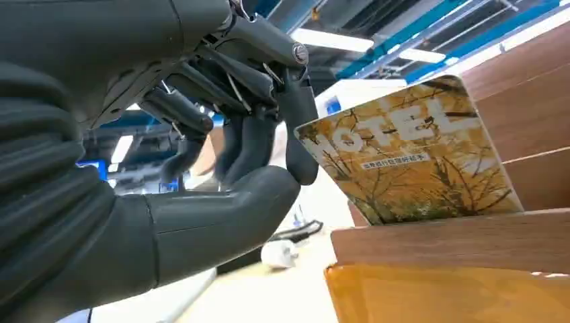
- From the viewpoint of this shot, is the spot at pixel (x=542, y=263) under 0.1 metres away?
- Yes
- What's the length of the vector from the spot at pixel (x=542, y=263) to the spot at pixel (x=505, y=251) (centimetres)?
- Approximately 0.8 centimetres.
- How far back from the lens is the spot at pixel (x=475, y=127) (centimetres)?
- Around 6.7 centimetres.
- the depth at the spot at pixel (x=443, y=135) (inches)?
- Approximately 2.9 inches.
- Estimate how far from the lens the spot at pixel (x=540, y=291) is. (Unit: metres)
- I'd estimate 0.073 metres.
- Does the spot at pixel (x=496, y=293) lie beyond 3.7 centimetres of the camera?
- Yes
